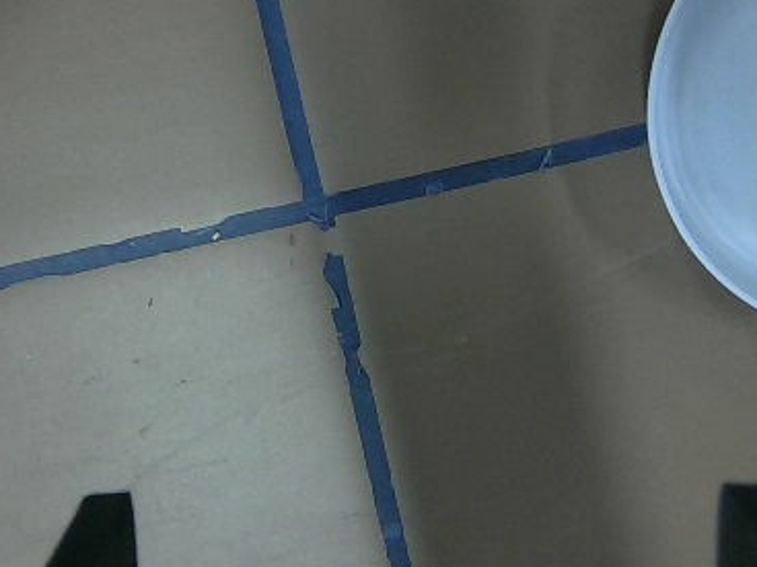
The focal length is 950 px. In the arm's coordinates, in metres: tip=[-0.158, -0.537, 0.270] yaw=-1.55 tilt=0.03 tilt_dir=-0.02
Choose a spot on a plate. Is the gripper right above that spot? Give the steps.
Plate: at (731, 64)
Going straight down, the gripper lands at: (371, 243)
Gap right in the image ≈ 0.162 m
Gap up in the image ≈ 0.082 m
Image right, in the arm's axes = (cos(yaw), sin(yaw)) = (cos(-1.55), sin(-1.55)) = (0.021, -1.000)
Image up, in the arm's axes = (-sin(yaw), cos(yaw)) = (1.000, 0.021)
Move = gap right * image right + gap up * image up = 0.162 * (0.021, -1.000) + 0.082 * (1.000, 0.021) = (0.085, -0.160) m
Goal = tip + move = (-0.158, -0.537) + (0.085, -0.160) = (-0.073, -0.697) m
Length of the move = sqrt(0.085^2 + (-0.160)^2) = 0.181 m
Lined up (within 0.02 m)? 0.181 >= 0.02, so no
